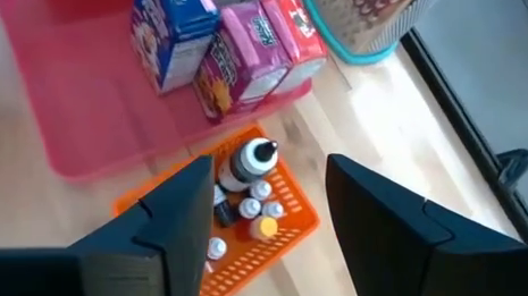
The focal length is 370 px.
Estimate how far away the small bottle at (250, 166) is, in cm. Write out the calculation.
Physical size ≈ 3.0 cm
Edges: (237, 149), (259, 178)
Size in the image = √((259 - 237)² + (178 - 149)²) = 36 px
Depth = focal length · physical size / size in the image = 370 · 3.0 / 36 = 30.8 cm
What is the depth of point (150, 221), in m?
0.066
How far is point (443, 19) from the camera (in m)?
1.969
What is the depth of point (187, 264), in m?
0.076
